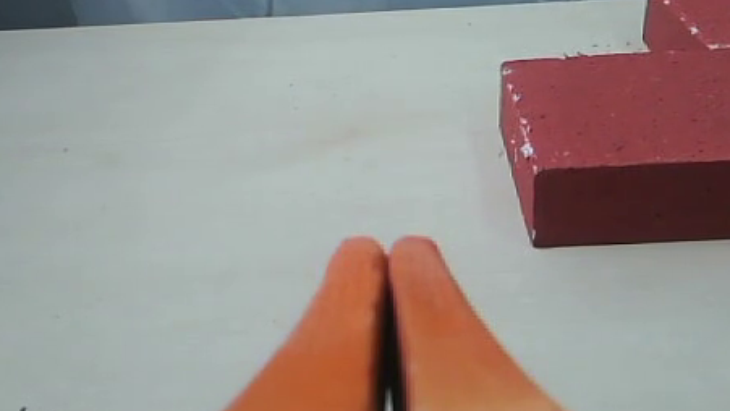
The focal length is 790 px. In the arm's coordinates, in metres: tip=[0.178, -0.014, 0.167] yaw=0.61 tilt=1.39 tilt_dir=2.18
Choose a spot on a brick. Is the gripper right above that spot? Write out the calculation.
Brick: at (672, 141)
Going straight down, the gripper lands: below the image
Gap right in the image ≈ 0.145 m
Gap up in the image ≈ 0.246 m
Image right, in the arm's axes = (cos(yaw), sin(yaw)) = (cos(0.61), sin(0.61)) = (0.820, 0.573)
Image up, in the arm's axes = (-sin(yaw), cos(yaw)) = (-0.573, 0.820)
Move = gap right × image right + gap up × image up = 0.145 × (0.820, 0.573) + 0.246 × (-0.573, 0.820) = (-0.022, 0.285) m
New position = tip + move = (0.178, -0.014) + (-0.022, 0.285) = (0.156, 0.271) m
Length of the move = √((-0.022)² + 0.285²) = 0.286 m
Lined up (within 0.02 m)? 0.286 ≥ 0.02, so no
